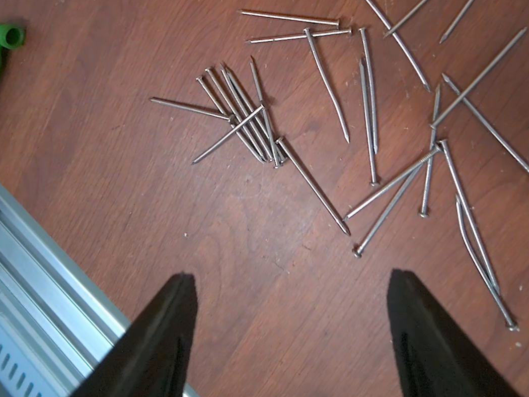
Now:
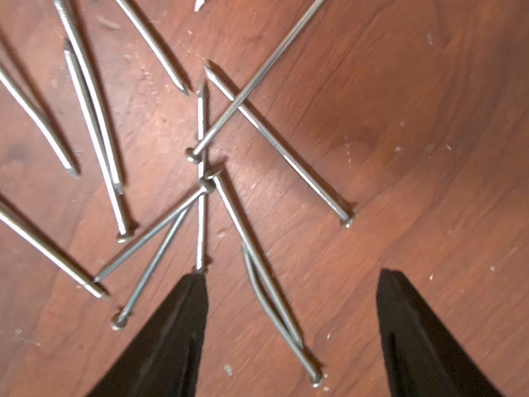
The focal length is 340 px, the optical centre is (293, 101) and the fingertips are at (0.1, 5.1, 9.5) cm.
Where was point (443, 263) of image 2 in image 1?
out of view
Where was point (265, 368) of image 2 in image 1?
[464, 315]
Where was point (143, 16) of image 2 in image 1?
[408, 47]
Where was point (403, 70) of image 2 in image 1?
out of view
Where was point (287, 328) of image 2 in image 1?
[487, 275]
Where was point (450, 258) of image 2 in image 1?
out of view
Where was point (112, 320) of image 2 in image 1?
[348, 256]
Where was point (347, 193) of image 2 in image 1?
out of view
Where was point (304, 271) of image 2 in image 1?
[501, 225]
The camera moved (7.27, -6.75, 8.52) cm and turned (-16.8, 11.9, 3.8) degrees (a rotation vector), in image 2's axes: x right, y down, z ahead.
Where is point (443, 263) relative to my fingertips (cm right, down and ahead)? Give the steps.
In image 1: out of view, so can't triangulate
Depth ≈ 13.5 cm
Right of the camera ≈ 6.0 cm
Down from the camera ≈ 6.0 cm
From the fingertips = (right, down, depth) - fingertips = (6.0, 6.0, 13.5) - (0.1, 5.1, 9.5) = (5.9, 0.9, 4.0) cm
Is that point where the fingertips would close? no
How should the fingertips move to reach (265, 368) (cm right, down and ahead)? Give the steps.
In image 1: (464, 315)
Lens distortion: small
Corrected for the turn = (464, 315) rotated by (16.8, -11.9, -3.8) degrees = (377, 177)
Parallax in y = 177 - 368 = -191 px
Pixels from centre = 177 - 101 = 76 px
Depth = (focal length · move down - pixels from centre · move ahead) / parallax = (340 · (-6.75) - 76 · 8.52) / (-191) = (-2295 - 647.52) / (-191) = -2942.52 / (-191) = 15.4 cm
Right of the camera ≈ -1.3 cm
Down from the camera ≈ 11.3 cm
From the fingertips = (right, down, depth) - fingertips = (-1.3, 11.3, 15.4) - (0.1, 5.1, 9.5) = (-1.4, 6.2, 5.9) cm
Is that point where the fingertips would close? no
